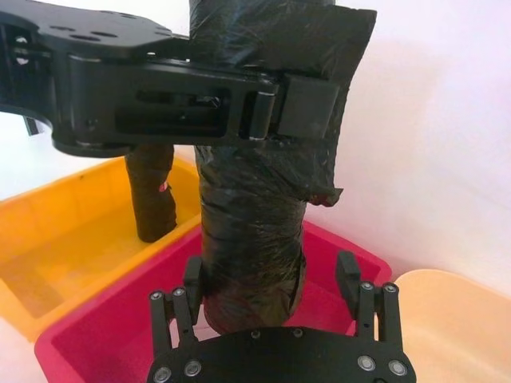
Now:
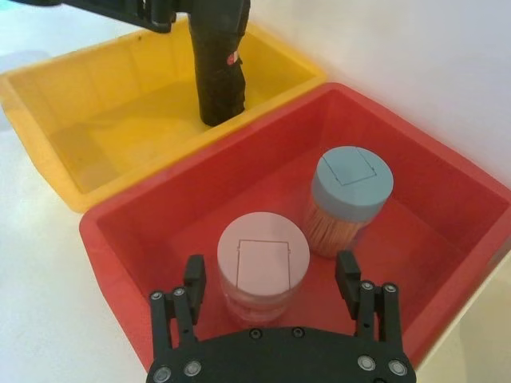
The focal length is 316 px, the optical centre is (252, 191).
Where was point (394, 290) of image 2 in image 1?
on the gripper
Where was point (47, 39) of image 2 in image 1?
out of view
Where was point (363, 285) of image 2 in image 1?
on the gripper
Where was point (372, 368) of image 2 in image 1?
on the gripper
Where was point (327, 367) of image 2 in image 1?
on the gripper
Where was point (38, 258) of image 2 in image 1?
out of view
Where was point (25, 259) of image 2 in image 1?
out of view
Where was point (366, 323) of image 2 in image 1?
on the gripper
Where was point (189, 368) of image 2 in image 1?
on the gripper
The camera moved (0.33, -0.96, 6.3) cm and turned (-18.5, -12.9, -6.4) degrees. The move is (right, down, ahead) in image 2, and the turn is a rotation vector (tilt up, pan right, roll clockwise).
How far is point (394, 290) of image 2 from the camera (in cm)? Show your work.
Same point in image 1: it moves with the camera, so can't triangulate
Estimated depth ≈ 14.3 cm
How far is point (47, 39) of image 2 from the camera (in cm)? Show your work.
Same point in image 1: out of view, so can't triangulate
Estimated depth ≈ 45.3 cm
